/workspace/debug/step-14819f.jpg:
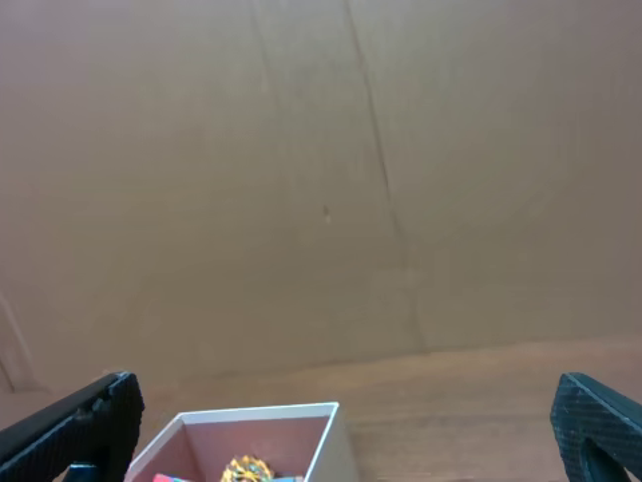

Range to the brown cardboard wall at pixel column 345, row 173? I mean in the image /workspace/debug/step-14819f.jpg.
0.623 meters
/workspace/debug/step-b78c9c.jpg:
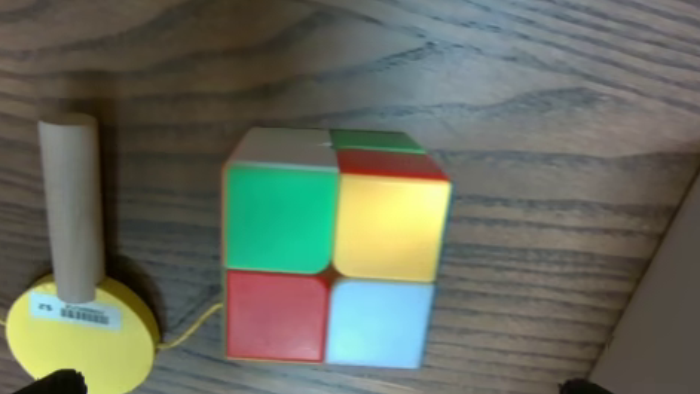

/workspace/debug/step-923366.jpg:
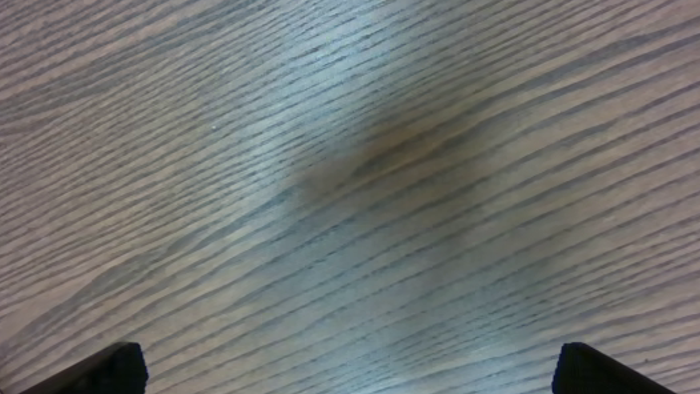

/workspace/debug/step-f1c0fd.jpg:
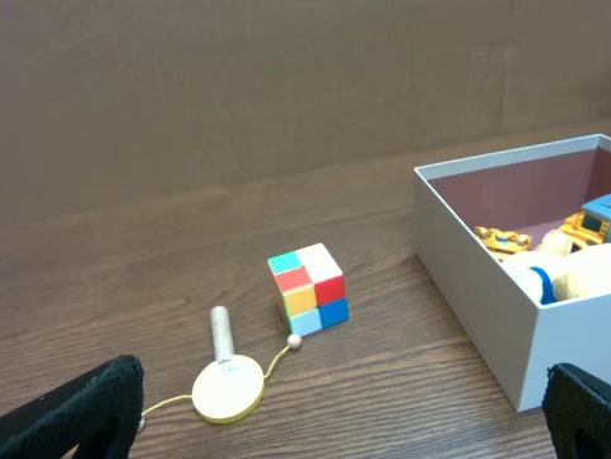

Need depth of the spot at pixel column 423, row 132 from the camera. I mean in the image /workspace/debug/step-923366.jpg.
0.203 meters
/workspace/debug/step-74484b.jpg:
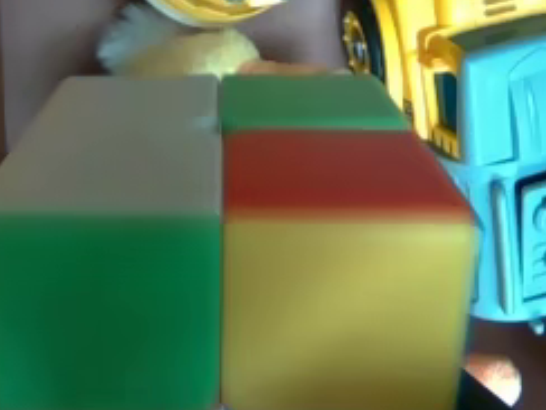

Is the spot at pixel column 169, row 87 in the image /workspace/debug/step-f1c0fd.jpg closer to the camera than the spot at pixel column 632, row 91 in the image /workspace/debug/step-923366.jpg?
no
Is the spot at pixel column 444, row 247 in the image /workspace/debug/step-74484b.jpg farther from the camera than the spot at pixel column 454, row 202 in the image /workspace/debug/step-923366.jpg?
no
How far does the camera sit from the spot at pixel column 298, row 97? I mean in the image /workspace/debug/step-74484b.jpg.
0.099 meters
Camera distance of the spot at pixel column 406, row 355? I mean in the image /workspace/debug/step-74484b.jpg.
0.073 meters
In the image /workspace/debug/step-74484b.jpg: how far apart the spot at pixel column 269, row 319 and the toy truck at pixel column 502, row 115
0.124 meters
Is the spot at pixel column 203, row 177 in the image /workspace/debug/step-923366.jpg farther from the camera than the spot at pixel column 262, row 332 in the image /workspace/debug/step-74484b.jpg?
yes
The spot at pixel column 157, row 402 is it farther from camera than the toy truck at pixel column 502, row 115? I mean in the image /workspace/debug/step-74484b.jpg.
no
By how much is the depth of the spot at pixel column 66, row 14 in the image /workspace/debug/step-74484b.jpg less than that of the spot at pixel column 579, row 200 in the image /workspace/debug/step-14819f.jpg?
0.329 meters
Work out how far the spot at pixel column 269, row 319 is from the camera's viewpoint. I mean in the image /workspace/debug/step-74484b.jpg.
0.071 meters
